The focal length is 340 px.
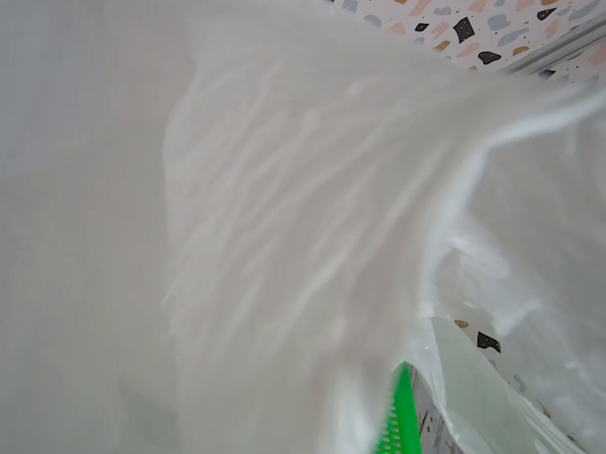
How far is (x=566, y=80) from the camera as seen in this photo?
2.394 ft

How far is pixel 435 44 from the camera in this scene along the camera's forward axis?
26.12 inches

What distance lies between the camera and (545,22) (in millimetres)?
672

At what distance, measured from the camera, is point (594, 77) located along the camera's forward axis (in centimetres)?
70.4
